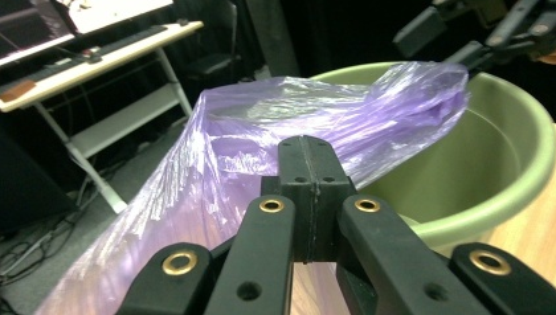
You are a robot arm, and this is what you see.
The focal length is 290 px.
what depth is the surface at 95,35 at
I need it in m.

1.65

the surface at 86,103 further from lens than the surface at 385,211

Yes

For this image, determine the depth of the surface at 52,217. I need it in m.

1.64

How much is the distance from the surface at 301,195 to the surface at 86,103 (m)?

2.05

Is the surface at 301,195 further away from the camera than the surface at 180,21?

No

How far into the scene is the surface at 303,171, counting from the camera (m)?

0.09

